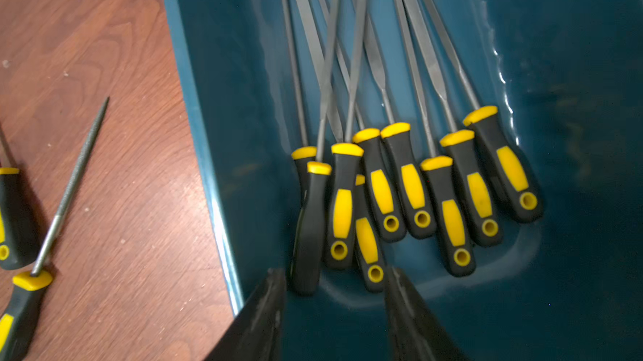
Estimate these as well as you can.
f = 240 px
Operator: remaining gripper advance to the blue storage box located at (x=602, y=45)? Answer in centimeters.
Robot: 4.2 cm
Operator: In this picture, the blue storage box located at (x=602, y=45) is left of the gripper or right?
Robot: Right
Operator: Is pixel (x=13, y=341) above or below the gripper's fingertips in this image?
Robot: Below
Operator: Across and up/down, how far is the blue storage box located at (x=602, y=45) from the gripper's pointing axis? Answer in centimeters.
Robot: Right: 10.4 cm, then up: 7.9 cm
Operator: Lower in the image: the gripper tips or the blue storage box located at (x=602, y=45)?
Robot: The gripper tips
